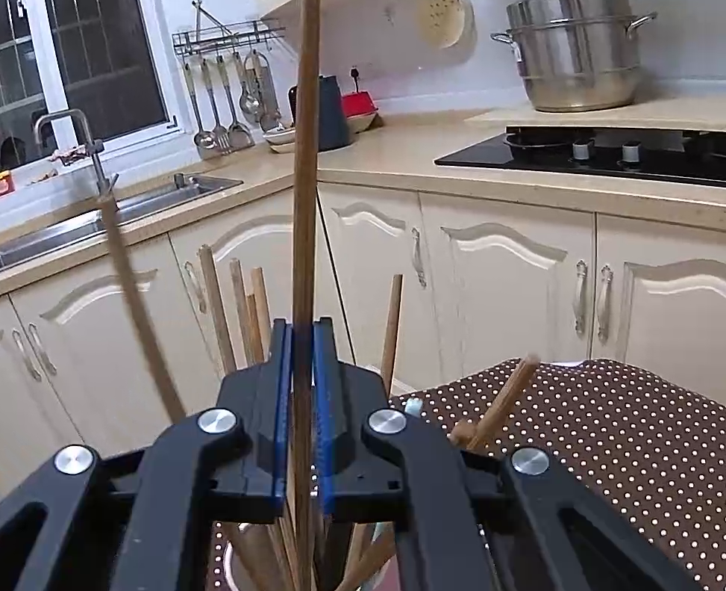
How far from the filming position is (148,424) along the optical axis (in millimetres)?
1143

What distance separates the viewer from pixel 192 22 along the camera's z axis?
1420mm

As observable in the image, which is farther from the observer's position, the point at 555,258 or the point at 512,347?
the point at 512,347

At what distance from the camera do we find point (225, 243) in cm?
115.1

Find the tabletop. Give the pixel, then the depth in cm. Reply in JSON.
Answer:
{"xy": [634, 472], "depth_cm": 30.1}

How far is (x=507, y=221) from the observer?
80.5 centimetres

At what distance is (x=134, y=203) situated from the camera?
1.310 meters

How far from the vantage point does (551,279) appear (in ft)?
2.565

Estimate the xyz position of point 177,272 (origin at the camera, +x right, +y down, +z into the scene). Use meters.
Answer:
(-0.461, -0.050, 1.089)

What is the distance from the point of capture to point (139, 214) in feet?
3.777

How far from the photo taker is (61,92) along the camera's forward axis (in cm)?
127.5

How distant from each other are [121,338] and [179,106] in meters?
0.969

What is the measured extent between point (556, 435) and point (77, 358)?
1053 millimetres

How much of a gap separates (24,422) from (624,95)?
62.21 inches

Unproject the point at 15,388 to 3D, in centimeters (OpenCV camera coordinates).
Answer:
(-83.7, 27.3, 88.8)

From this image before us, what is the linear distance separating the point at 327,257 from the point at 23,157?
1167 mm

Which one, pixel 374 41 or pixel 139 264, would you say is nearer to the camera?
pixel 139 264

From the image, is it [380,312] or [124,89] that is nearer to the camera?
[380,312]
